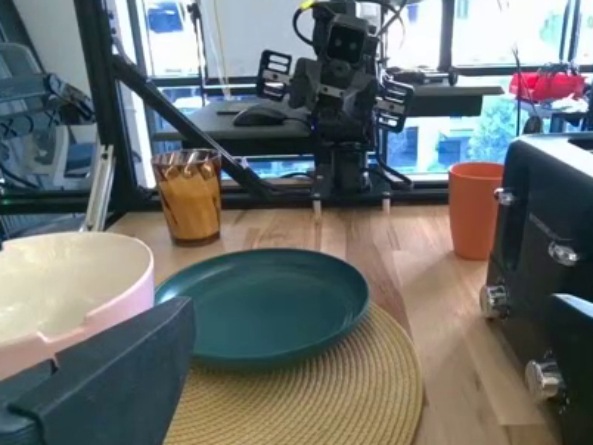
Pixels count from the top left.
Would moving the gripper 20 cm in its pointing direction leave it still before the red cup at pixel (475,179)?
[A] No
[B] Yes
B
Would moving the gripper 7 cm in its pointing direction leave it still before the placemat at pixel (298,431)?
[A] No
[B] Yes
B
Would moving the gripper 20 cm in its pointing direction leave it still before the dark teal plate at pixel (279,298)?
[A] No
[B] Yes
B
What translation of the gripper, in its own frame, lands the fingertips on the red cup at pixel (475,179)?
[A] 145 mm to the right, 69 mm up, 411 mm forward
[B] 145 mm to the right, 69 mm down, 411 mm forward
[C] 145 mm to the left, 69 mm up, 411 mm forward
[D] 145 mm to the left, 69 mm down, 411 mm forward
B
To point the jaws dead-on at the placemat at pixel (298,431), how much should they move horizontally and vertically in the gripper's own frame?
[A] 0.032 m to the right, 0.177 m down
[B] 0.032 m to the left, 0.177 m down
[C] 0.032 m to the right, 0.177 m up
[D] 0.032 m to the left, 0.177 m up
B
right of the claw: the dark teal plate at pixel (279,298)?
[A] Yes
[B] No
B
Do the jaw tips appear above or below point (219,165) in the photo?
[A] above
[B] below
B
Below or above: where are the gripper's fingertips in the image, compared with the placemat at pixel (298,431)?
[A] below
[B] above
B
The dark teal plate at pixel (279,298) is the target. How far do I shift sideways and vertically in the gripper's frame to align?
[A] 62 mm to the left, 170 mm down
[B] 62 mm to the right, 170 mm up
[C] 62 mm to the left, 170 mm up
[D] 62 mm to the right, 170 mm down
A
